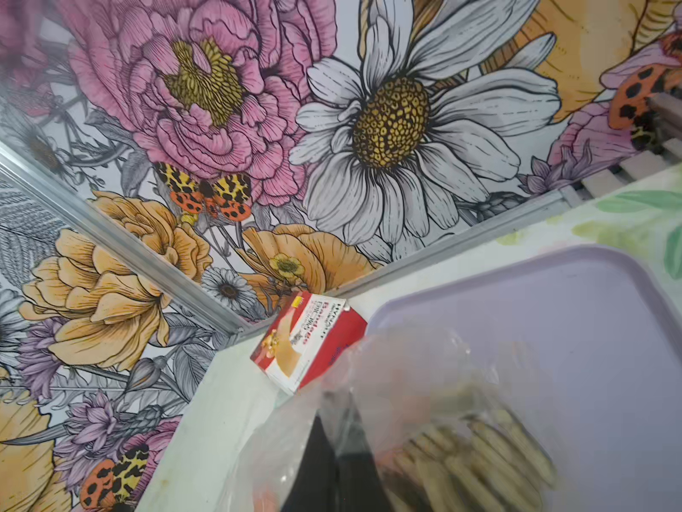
Depth of the spot at <267, 388> from the viewer?

About 0.399 meters.

I'd like to know the distance between the spot at <138, 231> and the spot at <267, 388>.

About 0.383 meters.

Could you estimate how far the spot at <313, 188> is from the camera?

About 0.412 meters.

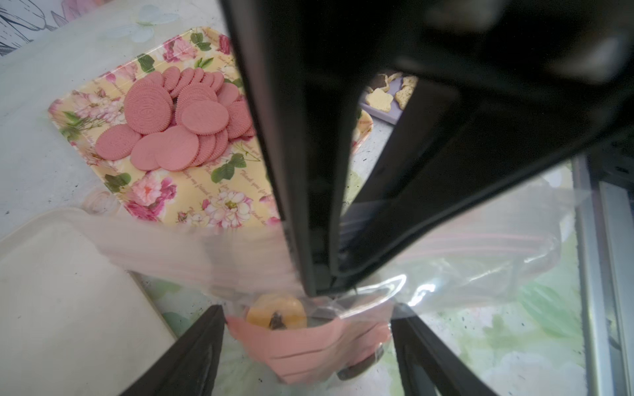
Depth of the spot at <102, 217> from the viewer?

About 0.188 meters.

I'd like to know the distance between the spot at <105, 131> and the spot at <102, 217>.

About 0.098 meters.

Could you estimate how far the spot at <539, 324> is from the camera?

About 0.153 meters.

